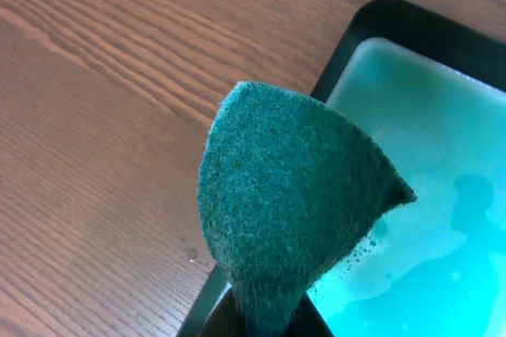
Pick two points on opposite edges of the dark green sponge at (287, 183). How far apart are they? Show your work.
Actual size ≈ 4.3 cm
Edge pixels: (216, 260), (347, 119)
Size in the image = sqrt((347 - 216)^2 + (260 - 119)^2) = 192 px
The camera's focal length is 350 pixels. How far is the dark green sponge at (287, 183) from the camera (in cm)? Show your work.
Depth = focal length * actual size / size in the image = 350 * 4.3 / 192 = 7.8 cm
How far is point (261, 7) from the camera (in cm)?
27.1
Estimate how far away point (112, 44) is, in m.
0.28
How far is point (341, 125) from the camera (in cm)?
8.1
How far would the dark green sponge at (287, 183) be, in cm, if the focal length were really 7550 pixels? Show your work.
Depth = focal length * actual size / size in the image = 7550 * 4.3 / 192 = 169.1 cm
